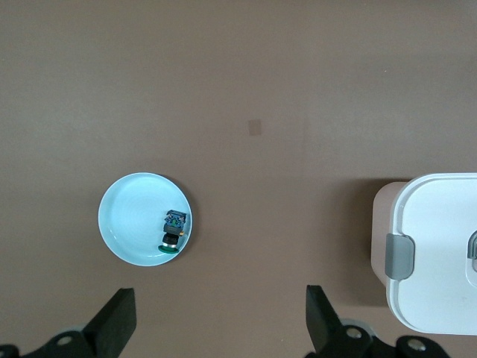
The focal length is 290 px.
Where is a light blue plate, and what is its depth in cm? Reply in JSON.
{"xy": [135, 205], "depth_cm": 57.2}
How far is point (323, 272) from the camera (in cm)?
57.3
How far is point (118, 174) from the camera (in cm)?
56.9
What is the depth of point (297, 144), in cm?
55.1
